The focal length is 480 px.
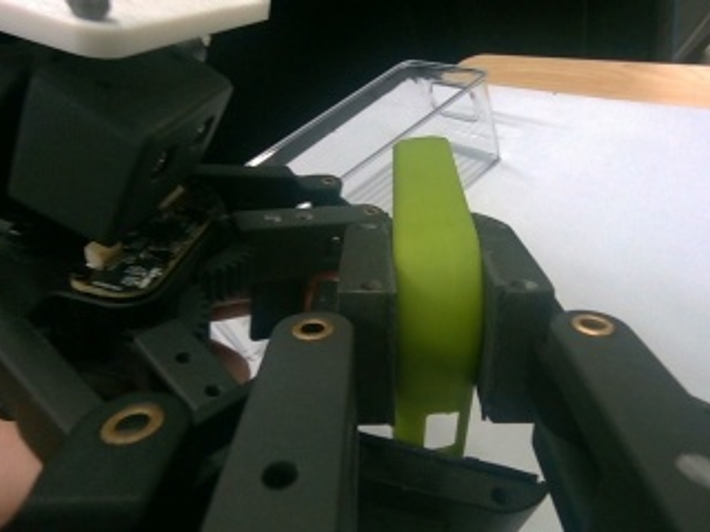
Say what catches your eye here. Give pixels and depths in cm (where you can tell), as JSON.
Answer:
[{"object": "case", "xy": [435, 275], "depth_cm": 8.8}, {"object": "clear tray", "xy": [409, 109]}]

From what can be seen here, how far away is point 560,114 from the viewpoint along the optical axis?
0.407m

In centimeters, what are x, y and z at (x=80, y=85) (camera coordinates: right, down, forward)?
(-4.7, -3.1, 8.7)

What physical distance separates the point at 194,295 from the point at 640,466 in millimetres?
106

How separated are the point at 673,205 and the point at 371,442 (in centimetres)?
28.6

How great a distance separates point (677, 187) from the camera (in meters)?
0.293

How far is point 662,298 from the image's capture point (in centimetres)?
24.1

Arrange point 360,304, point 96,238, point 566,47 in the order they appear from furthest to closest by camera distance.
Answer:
point 566,47 → point 96,238 → point 360,304

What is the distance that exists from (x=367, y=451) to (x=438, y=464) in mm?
13

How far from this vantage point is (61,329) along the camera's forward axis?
10.4cm

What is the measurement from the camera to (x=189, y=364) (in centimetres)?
10.0

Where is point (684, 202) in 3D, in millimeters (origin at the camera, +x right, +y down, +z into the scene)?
(203, -39, 282)

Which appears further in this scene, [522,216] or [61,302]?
[522,216]

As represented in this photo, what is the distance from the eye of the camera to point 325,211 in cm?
15.3

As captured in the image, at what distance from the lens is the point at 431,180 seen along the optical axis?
11.8 centimetres

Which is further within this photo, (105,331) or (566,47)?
(566,47)

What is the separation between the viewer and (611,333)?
70 mm

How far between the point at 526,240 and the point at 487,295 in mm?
242
